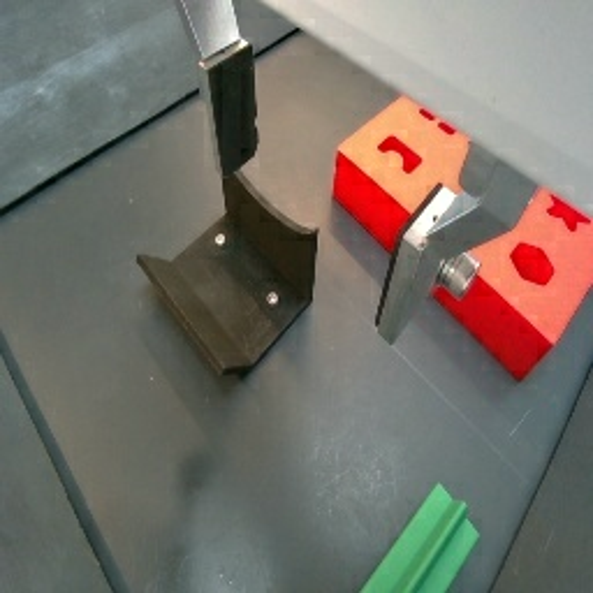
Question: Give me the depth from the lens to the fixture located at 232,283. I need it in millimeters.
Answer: 342 millimetres

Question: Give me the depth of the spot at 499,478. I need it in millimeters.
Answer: 275 millimetres

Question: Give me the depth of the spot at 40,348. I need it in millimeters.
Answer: 318 millimetres

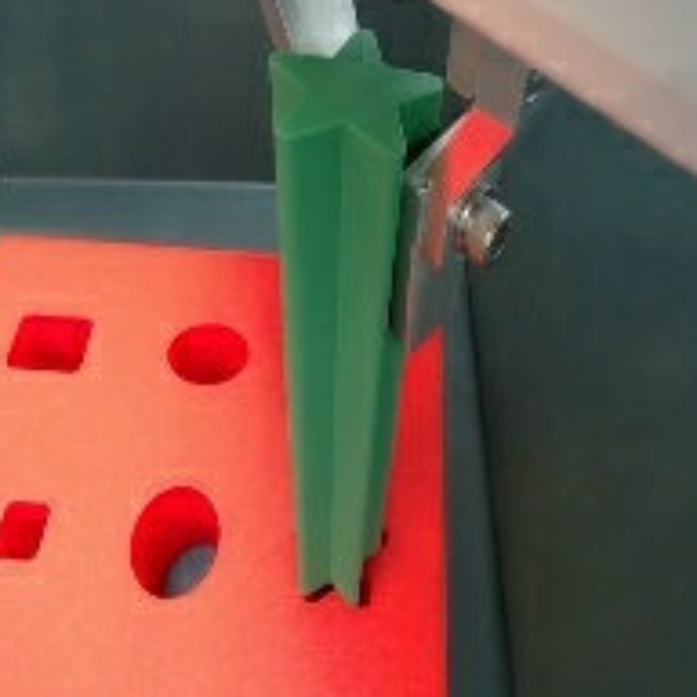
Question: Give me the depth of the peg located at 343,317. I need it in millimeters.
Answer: 145 millimetres

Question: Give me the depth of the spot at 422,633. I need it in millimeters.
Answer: 209 millimetres

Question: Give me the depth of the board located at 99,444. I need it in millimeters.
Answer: 242 millimetres

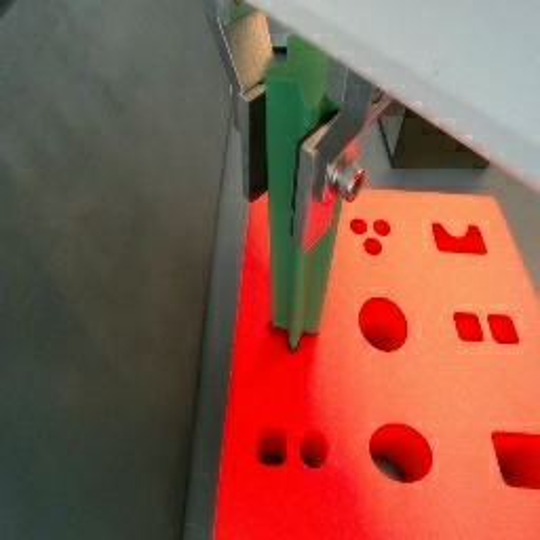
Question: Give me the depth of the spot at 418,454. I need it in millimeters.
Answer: 210 millimetres

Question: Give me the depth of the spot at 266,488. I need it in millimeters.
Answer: 189 millimetres

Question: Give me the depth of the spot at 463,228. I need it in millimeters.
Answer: 286 millimetres

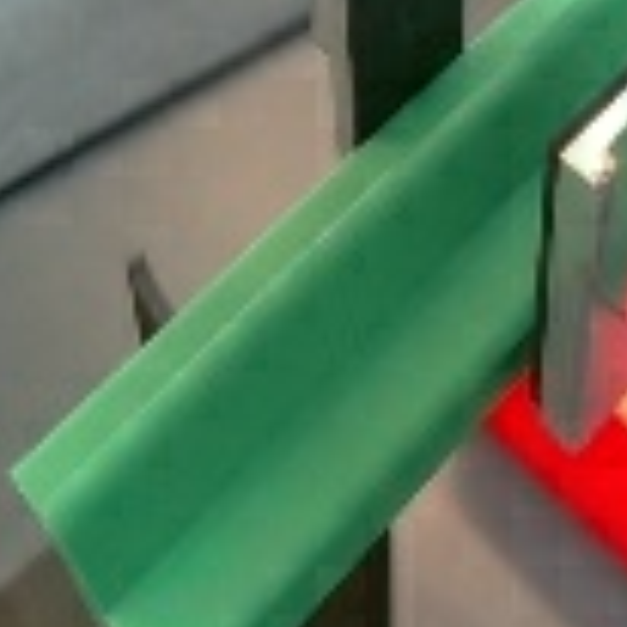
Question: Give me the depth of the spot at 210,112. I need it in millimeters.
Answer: 532 millimetres

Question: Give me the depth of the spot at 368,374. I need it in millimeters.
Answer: 135 millimetres

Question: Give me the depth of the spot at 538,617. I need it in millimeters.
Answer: 326 millimetres

